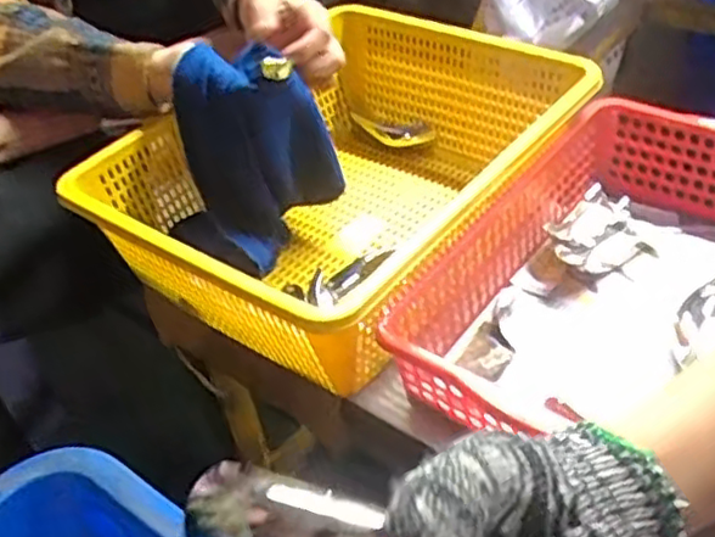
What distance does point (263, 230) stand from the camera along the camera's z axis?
734mm

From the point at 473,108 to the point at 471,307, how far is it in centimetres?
24.7

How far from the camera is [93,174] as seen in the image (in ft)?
2.165

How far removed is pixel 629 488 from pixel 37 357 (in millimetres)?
930

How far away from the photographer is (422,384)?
0.562 meters

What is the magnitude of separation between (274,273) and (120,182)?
0.497ft

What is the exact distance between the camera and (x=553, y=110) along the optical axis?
25.37 inches

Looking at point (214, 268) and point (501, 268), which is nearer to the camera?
point (214, 268)

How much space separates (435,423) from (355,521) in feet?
1.166

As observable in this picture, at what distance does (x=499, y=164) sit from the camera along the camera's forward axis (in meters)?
0.593

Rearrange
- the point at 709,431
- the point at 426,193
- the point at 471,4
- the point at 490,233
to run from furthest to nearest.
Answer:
the point at 471,4, the point at 426,193, the point at 490,233, the point at 709,431

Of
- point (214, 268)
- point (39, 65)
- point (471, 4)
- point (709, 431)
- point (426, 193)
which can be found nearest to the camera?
point (709, 431)

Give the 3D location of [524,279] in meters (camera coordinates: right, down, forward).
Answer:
(0.145, 0.010, 0.688)

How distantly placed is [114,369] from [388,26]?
64.8 centimetres

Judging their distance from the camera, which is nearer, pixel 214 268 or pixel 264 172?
pixel 214 268

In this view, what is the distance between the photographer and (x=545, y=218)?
709 mm

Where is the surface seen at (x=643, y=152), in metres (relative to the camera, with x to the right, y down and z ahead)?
(0.264, -0.106, 0.731)

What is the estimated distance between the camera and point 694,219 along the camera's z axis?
710 mm

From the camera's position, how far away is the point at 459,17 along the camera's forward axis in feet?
2.913

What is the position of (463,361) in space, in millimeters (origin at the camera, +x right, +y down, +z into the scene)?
(84, 73, 625)

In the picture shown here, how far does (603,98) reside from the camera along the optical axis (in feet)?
2.307

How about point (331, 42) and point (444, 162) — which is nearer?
point (331, 42)
